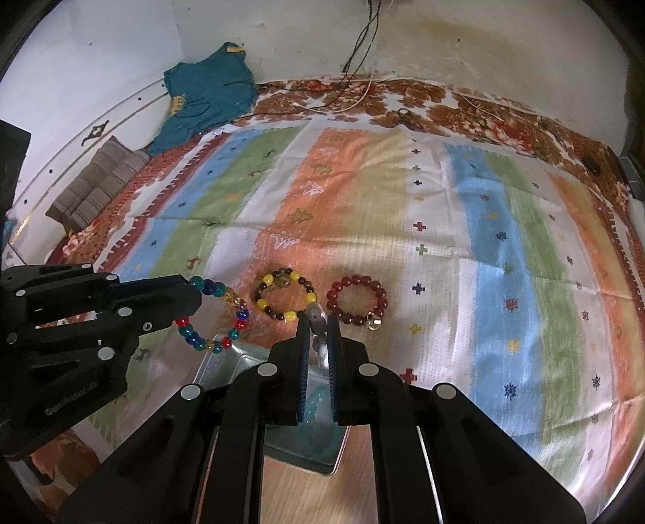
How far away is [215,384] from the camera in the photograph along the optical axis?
0.212 meters

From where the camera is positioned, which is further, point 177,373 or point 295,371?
point 177,373

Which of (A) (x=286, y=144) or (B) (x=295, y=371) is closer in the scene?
(B) (x=295, y=371)

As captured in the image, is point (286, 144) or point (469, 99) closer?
point (286, 144)

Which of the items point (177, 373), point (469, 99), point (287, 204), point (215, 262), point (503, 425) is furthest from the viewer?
point (469, 99)

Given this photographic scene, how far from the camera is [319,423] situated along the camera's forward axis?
20.9cm

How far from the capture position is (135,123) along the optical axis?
2.202 feet

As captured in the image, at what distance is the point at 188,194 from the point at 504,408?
65.8 cm

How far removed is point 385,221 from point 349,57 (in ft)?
2.583

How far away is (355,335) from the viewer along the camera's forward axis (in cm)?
27.2

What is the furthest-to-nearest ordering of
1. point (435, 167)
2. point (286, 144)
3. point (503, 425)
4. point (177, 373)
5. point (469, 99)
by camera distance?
point (469, 99) → point (286, 144) → point (435, 167) → point (177, 373) → point (503, 425)

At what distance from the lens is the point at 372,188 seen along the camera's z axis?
1.372 ft

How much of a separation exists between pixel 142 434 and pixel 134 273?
1.391 ft

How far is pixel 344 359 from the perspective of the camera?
85mm

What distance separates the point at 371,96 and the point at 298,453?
3.014 feet

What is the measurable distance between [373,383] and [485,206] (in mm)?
436

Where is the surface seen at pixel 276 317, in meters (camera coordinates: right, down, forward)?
(-0.055, 0.065, 0.292)

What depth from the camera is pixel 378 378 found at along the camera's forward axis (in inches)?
2.89

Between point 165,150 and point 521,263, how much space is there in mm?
1001

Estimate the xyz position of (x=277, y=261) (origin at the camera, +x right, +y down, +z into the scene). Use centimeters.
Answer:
(-6.2, -0.3, 34.4)

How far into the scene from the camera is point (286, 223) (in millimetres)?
388

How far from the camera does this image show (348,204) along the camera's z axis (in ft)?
1.302

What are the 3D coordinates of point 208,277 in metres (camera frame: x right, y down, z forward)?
(-0.162, 0.020, 0.329)
